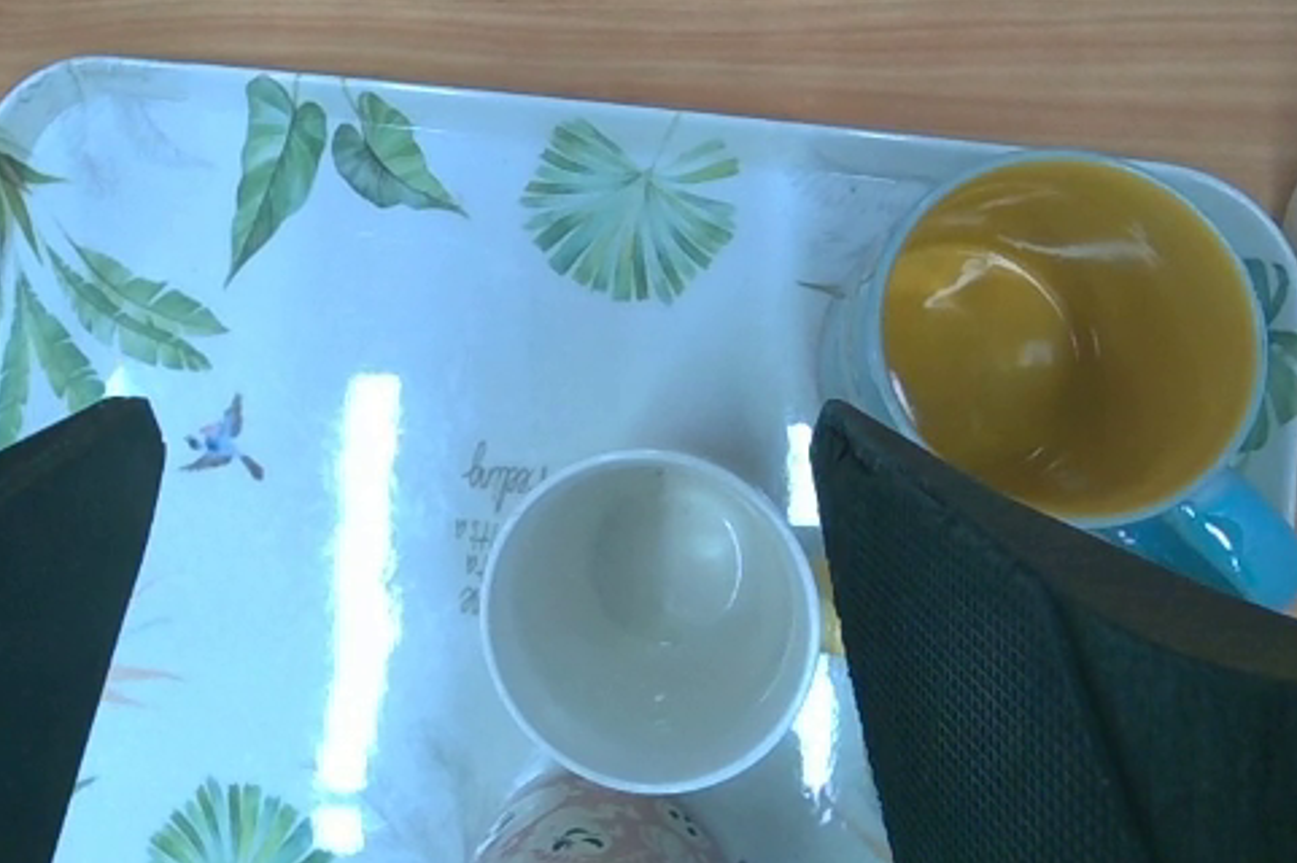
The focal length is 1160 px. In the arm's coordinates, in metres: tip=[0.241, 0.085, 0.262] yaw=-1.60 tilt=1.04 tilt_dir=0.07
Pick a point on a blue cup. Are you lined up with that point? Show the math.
Blue cup: at (1047, 330)
Spot straight below the gripper: (628, 446)
Offset right in the image ≈ 0.132 m
Offset up in the image ≈ 0.035 m
Image right, in the arm's axes = (cos(yaw), sin(yaw)) = (cos(-1.60), sin(-1.60)) = (-0.029, -1.000)
Image up, in the arm's axes = (-sin(yaw), cos(yaw)) = (1.000, -0.029)
Move = offset right × image right + offset up × image up = 0.132 × (-0.029, -1.000) + 0.035 × (1.000, -0.029) = (0.031, -0.133) m
Goal = tip + move = (0.241, 0.085) + (0.031, -0.133) = (0.272, -0.048) m
Length of the move = √(0.031² + (-0.133)²) = 0.137 m
Lined up (within 0.02 m)? 0.137 ≥ 0.02, so no
